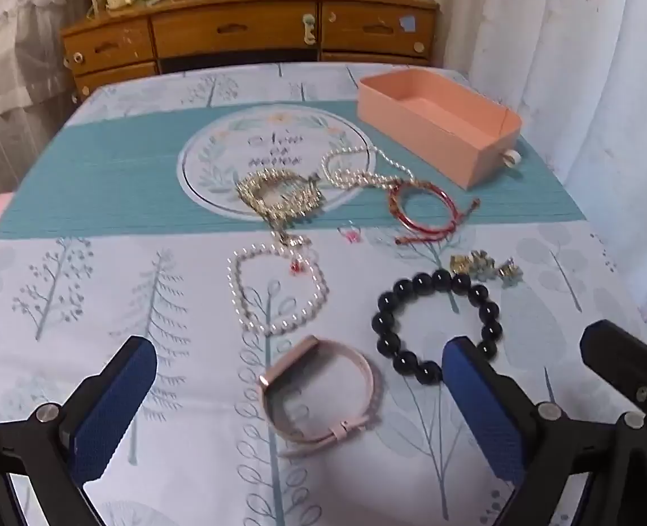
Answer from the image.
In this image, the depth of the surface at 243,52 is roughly 1001 mm.
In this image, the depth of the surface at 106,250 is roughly 306 mm.
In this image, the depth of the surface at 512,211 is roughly 371 mm.
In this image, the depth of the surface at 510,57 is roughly 590 mm.
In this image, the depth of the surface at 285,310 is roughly 271 mm.
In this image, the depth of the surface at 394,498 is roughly 177 mm.
